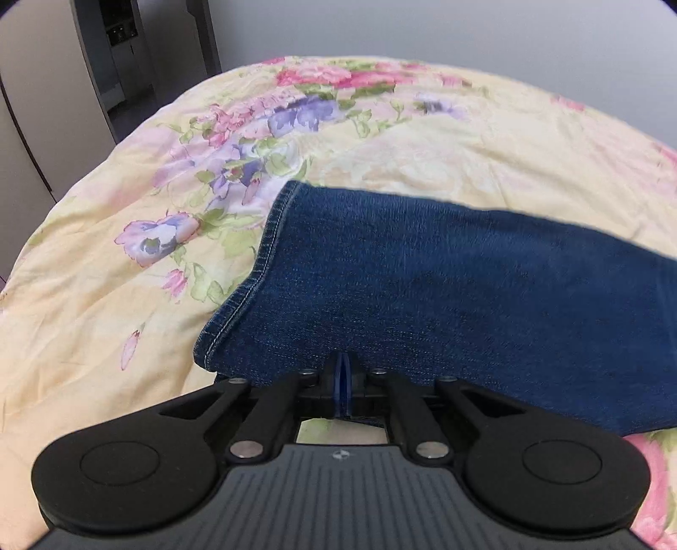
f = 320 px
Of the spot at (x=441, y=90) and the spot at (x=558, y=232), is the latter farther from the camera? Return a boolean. False
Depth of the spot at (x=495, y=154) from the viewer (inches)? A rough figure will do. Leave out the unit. 12
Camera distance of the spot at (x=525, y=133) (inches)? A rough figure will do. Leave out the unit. 14
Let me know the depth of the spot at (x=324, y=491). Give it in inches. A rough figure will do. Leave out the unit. 2
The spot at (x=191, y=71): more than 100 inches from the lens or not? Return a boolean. False
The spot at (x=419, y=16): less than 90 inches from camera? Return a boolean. True
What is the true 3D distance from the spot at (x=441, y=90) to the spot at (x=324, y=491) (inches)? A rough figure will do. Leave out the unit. 21
